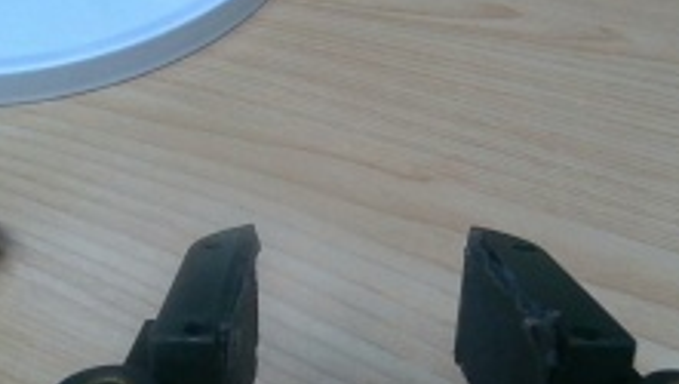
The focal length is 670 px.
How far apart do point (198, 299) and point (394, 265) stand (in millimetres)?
103

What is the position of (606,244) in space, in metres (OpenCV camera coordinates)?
(0.071, 0.014, 0.183)

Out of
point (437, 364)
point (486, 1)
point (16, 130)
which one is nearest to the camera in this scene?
point (437, 364)

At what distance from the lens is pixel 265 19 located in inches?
10.10

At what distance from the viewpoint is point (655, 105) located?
0.222 metres

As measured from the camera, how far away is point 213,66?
237 mm

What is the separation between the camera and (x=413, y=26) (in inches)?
9.96

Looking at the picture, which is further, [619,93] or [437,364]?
[619,93]

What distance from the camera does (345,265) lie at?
178 mm

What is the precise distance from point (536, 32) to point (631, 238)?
9.6 cm

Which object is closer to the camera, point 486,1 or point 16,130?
point 16,130

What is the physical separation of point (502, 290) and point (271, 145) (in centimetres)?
13.2

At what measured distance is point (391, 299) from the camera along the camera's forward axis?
170mm

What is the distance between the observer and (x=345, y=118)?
21.8 centimetres

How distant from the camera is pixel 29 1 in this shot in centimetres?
24.8

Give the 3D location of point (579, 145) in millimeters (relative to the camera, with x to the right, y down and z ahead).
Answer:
(72, -13, 210)

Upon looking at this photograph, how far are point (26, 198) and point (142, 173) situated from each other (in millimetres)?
35

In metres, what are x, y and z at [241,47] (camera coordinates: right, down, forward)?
(-0.036, -0.052, 0.244)

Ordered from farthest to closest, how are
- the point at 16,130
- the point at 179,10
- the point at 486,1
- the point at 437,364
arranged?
the point at 486,1 → the point at 179,10 → the point at 16,130 → the point at 437,364

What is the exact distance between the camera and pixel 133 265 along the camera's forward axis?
177 mm

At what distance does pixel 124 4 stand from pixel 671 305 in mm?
202

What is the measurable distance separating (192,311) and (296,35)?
186 millimetres

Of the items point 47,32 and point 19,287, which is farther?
point 47,32
